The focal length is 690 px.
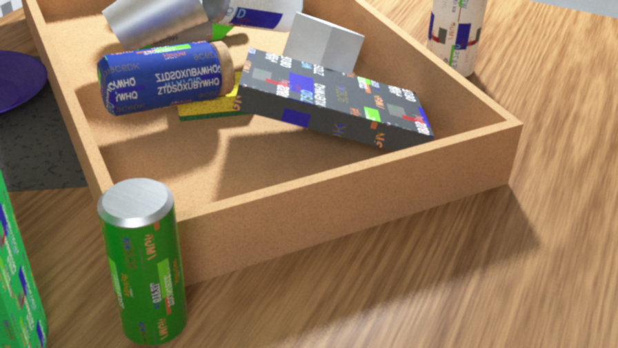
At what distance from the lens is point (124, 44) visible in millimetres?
829

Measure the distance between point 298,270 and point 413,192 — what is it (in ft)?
0.454

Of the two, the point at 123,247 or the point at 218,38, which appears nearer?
the point at 123,247

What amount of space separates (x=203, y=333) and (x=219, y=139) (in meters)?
0.271

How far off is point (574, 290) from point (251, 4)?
48.4cm

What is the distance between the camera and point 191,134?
781 mm

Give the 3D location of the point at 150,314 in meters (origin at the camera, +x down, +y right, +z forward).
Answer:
(0.106, -0.120, 0.524)

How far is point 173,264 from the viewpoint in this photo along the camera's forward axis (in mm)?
512

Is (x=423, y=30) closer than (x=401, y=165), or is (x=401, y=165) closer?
(x=401, y=165)

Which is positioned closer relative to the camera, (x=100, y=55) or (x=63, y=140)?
(x=63, y=140)

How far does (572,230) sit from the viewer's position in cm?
67.5

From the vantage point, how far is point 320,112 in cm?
67.4

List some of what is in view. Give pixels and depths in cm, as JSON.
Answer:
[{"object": "book", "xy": [331, 102], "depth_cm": 69.1}, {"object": "box", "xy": [323, 44], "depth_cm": 80.8}, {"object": "jar", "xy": [165, 76], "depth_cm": 72.6}, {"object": "can", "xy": [144, 259], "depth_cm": 49.0}]

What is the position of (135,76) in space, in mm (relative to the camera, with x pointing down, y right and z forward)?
(-100, -178, 714)

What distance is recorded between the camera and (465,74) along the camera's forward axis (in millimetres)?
895

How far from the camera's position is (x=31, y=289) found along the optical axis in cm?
51.7

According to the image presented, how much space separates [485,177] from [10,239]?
1.481ft

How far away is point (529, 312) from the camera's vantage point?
590 mm
